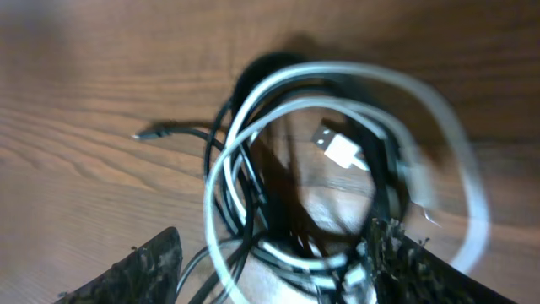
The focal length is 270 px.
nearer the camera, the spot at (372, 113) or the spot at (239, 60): The spot at (372, 113)
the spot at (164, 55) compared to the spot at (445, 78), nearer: The spot at (445, 78)
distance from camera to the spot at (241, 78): 15.5 centimetres
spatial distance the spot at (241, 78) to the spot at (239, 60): 2.5 centimetres
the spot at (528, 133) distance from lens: 11.6 centimetres
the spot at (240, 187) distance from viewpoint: 15.8 centimetres
